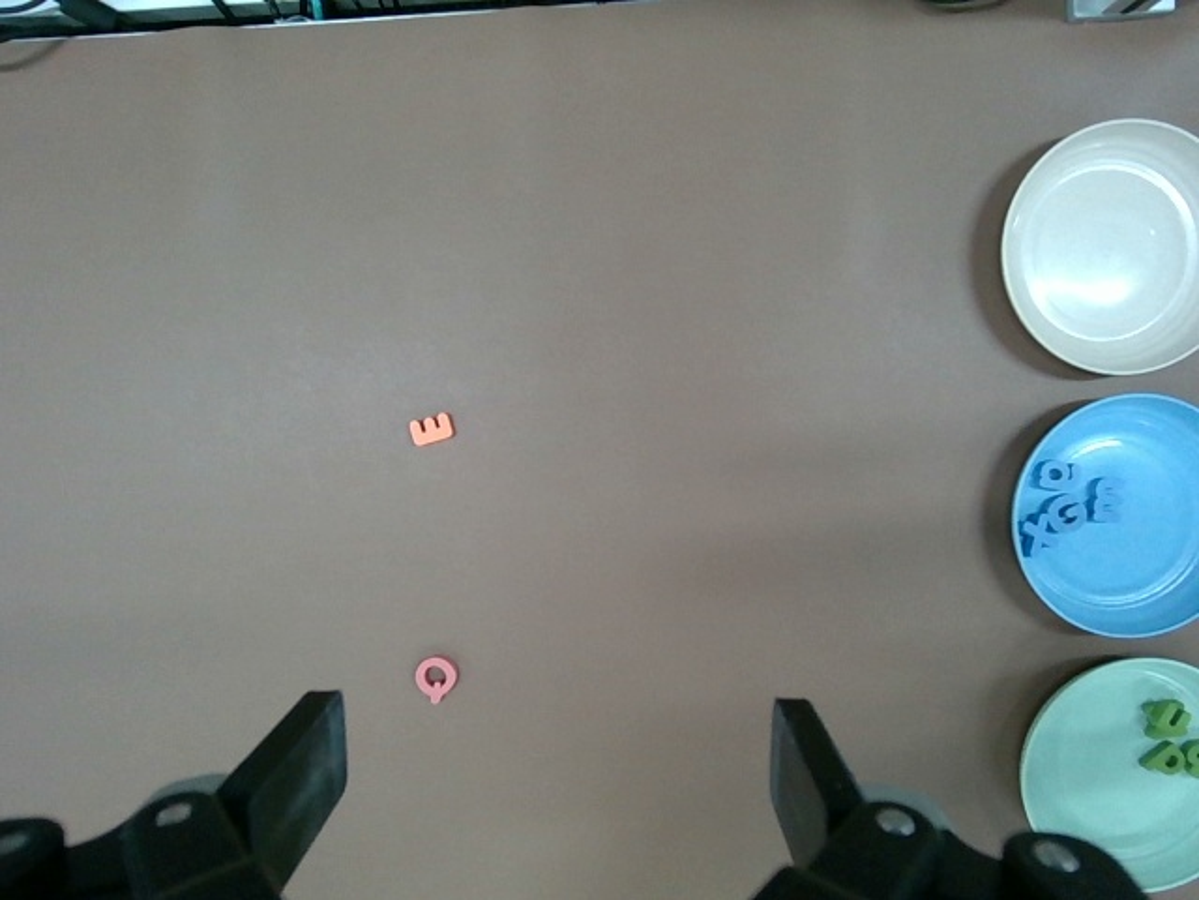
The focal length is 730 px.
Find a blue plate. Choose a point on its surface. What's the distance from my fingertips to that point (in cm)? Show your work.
Where the fingertips would meet: at (559, 732), depth ≈ 16.4 cm
Blue plate: at (1106, 507), depth ≈ 59.3 cm
Ahead = object depth − fingertip depth = 59.3 − 16.4 = 42.9 cm
Right of the fingertips ≈ 42.3 cm
Down from the fingertips ≈ -2.2 cm
Distance = √(ahead² + right² + down²) = √(42.9² + 42.3² + (-2.2)²) = 60.3 cm
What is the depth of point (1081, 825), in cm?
61.0
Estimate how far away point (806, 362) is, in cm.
59.1
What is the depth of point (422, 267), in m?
0.58
